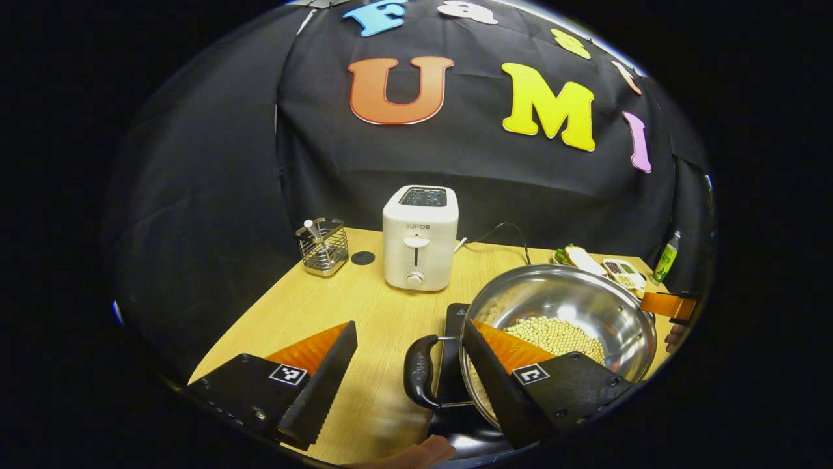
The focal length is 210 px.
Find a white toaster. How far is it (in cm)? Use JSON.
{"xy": [420, 213], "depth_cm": 28.9}
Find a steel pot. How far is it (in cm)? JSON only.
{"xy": [554, 290], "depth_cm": 23.9}
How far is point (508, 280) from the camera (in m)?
0.230
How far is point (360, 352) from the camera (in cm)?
22.6
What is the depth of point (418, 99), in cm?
45.4
